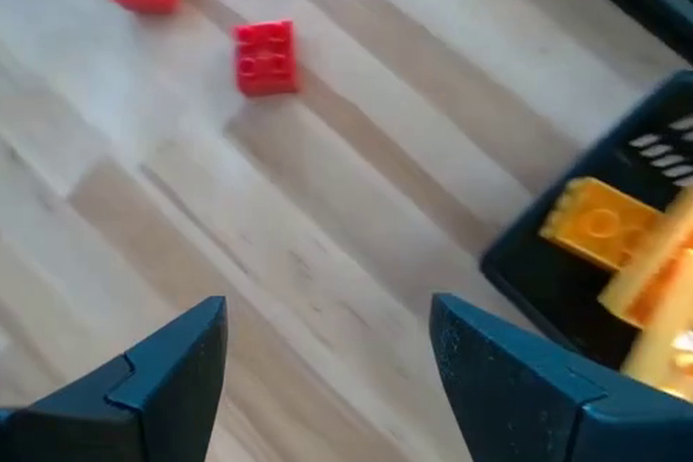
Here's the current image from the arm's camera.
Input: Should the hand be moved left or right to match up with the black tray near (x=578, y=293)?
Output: right
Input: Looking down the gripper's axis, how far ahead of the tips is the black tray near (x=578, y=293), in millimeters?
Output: 111
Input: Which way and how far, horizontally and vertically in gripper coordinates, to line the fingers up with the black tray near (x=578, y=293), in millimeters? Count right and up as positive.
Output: [138, -53]
